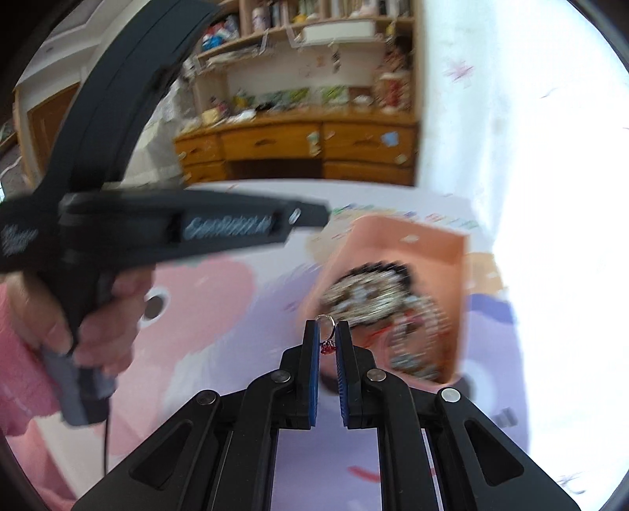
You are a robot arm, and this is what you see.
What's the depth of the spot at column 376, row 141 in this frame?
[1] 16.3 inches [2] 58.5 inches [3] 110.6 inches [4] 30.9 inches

4

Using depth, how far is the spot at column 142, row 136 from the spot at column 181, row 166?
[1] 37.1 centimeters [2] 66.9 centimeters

1

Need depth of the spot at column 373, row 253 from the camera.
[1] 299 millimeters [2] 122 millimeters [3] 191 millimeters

1

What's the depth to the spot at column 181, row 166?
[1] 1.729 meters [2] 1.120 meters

2

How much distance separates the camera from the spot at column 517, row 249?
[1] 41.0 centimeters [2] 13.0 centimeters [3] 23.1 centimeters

3

